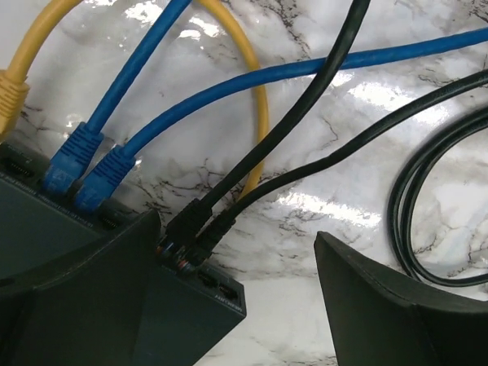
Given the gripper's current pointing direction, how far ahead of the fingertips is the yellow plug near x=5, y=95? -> 2.7 cm
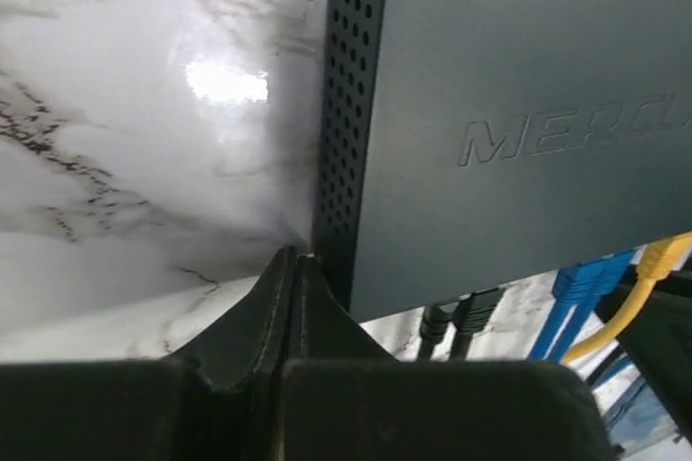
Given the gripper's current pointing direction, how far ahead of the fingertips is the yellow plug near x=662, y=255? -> 2.9 cm
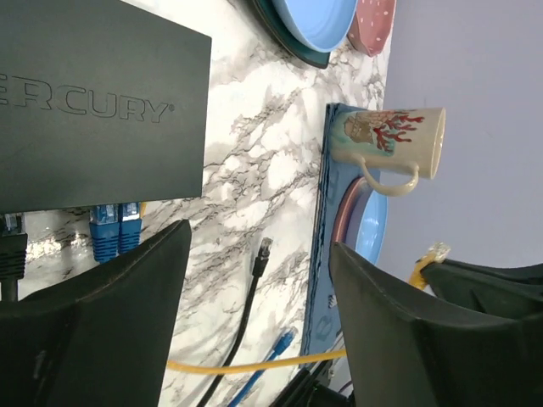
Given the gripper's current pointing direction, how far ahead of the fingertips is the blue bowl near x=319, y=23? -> 30.1 cm
